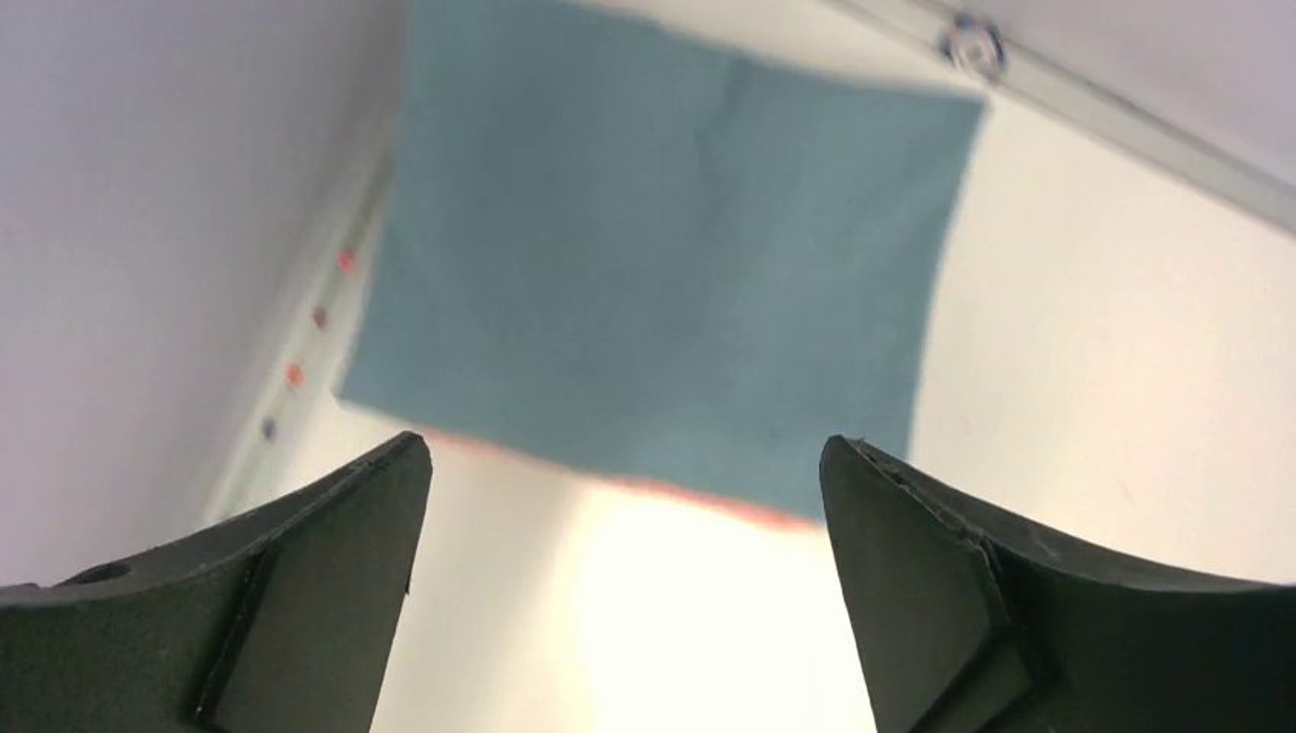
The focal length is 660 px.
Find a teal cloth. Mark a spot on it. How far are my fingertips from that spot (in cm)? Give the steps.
Where the fingertips would meet: at (633, 449), depth: about 14.9 cm
Teal cloth: at (673, 202), depth: about 35.9 cm
Forward = object depth - fingertip depth = 35.9 - 14.9 = 21.0 cm
Right of the fingertips: about 1.7 cm
Down from the fingertips: about -10.8 cm
Total distance = sqrt(forward^2 + right^2 + down^2) = sqrt(21.0^2 + 1.7^2 + (-10.8)^2) = 23.7 cm
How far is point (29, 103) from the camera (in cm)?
25.4
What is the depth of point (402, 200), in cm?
37.3
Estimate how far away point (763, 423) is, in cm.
35.1
